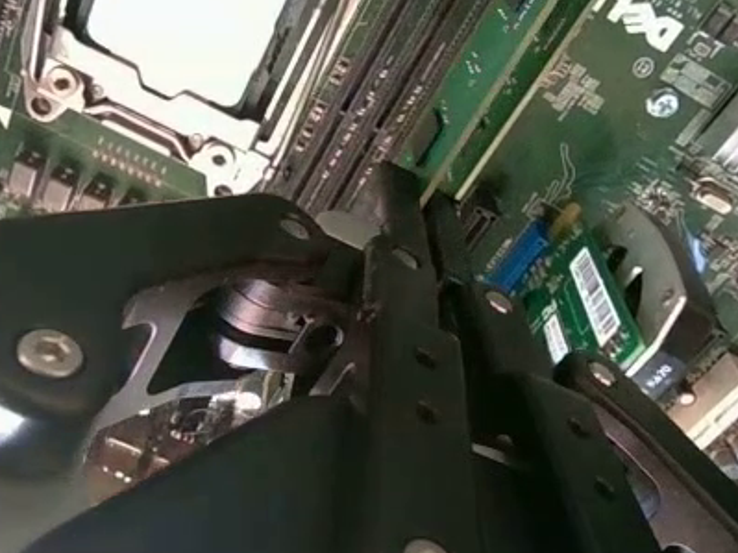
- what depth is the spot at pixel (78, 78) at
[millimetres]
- 192 millimetres
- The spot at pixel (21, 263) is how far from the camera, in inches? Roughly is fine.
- 3 inches
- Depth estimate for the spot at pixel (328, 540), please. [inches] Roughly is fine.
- 3 inches
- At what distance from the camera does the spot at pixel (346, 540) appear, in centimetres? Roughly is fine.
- 7 centimetres
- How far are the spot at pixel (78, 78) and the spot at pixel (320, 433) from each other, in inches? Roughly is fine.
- 6 inches
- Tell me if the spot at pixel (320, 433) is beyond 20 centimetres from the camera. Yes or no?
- no
